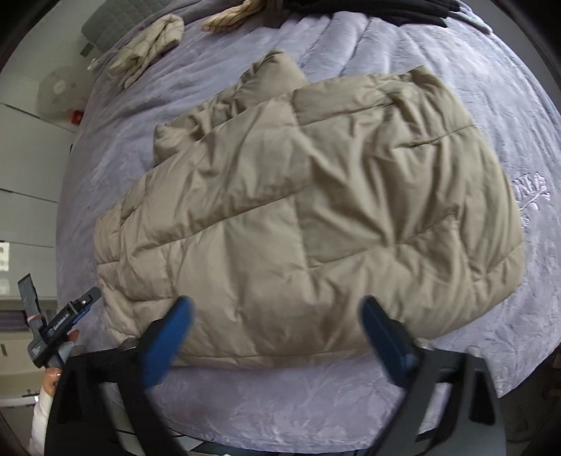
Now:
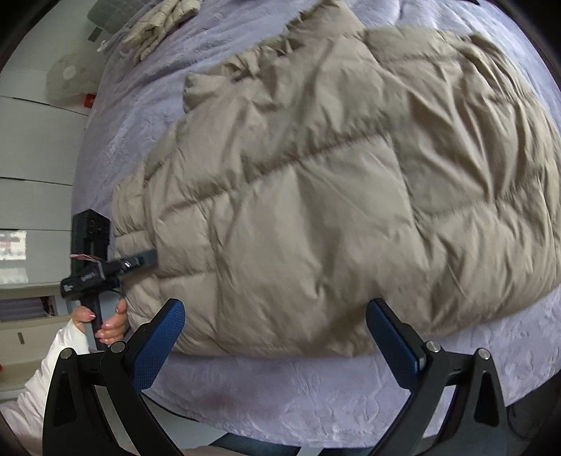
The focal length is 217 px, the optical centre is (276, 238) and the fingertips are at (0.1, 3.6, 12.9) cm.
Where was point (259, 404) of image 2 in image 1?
[214, 408]
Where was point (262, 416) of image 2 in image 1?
[218, 418]
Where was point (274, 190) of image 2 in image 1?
[209, 241]
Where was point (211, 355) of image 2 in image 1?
[175, 365]
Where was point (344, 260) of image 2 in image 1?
[250, 295]
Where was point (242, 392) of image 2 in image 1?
[201, 398]
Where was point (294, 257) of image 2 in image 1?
[220, 291]
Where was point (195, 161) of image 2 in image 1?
[156, 214]
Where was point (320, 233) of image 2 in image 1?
[236, 275]
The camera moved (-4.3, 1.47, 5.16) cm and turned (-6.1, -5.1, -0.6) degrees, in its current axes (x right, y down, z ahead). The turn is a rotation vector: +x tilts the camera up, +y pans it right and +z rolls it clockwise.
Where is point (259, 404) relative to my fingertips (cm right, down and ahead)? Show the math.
Same point in image 1: (214, 408)
Lens distortion: too large to triangulate
Depth ≈ 17.0 cm
Right of the camera ≈ -1.7 cm
Down from the camera ≈ 16.8 cm
Offset = (right, down, depth) - fingertips = (-1.7, 16.8, 17.0) - (0.1, 3.6, 12.9) = (-1.8, 13.2, 4.1) cm
Is that point where the fingertips would close? no
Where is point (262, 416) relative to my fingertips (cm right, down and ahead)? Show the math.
Same point in image 1: (218, 418)
Lens distortion: too large to triangulate
Depth ≈ 16.7 cm
Right of the camera ≈ -1.4 cm
Down from the camera ≈ 18.4 cm
Offset = (right, down, depth) - fingertips = (-1.4, 18.4, 16.7) - (0.1, 3.6, 12.9) = (-1.5, 14.8, 3.8) cm
Is that point where the fingertips would close? no
